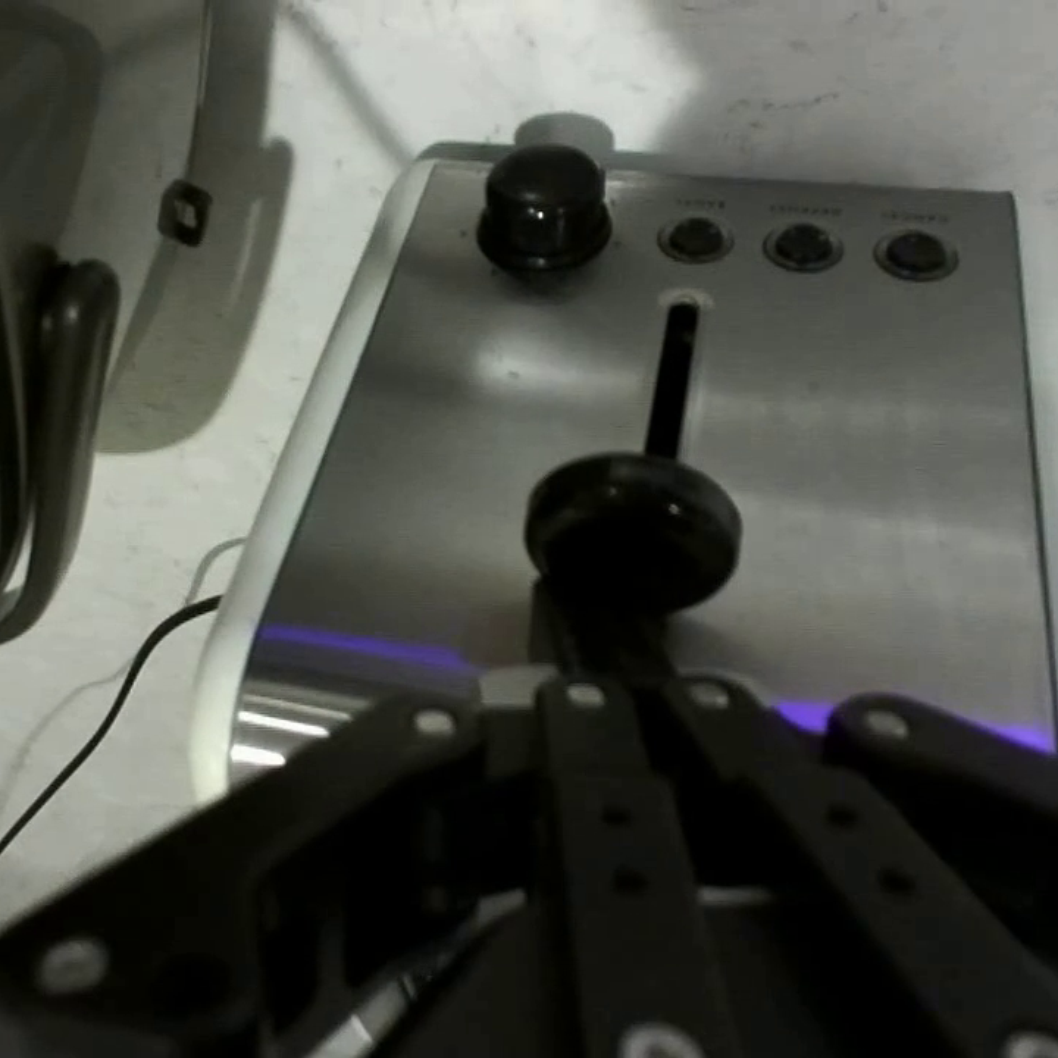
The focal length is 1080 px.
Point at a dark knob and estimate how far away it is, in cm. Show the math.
Pixel: (547, 215)
Endpoints: (545, 146), (545, 269)
Size in pixels = 269 − 146 = 123 px
Actual size ≈ 2.7 cm
Depth = focal length × actual size ÷ size in pixels = 1080 × 2.7 ÷ 123 = 23.7 cm
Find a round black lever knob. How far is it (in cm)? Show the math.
Pixel: (632, 519)
Endpoints: (528, 517), (739, 549)
Size in pixels = √((739 − 528)² + (549 − 517)²) = 213 px
Actual size ≈ 3.2 cm
Depth = focal length × actual size ÷ size in pixels = 1080 × 3.2 ÷ 213 = 16.2 cm
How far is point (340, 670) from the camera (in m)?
0.193
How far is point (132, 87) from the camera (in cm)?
20.5
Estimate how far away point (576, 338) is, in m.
0.226
